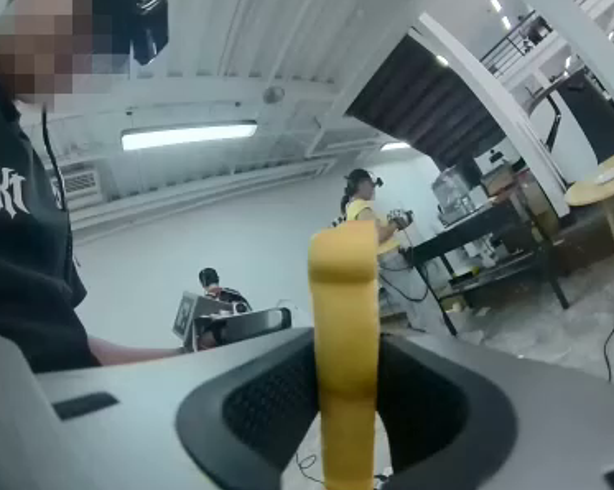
> What is the distance between the camera and the point at x=418, y=127?
about 3.00 metres
> State how much farther from the camera the point at x=264, y=258 is than the point at x=185, y=152.
about 0.85 metres
> Need the camera-distance difference: the point at x=488, y=23 minus the point at x=376, y=119.
about 1.05 metres
> How far does the camera sit from the point at x=450, y=109?
about 2.62 metres
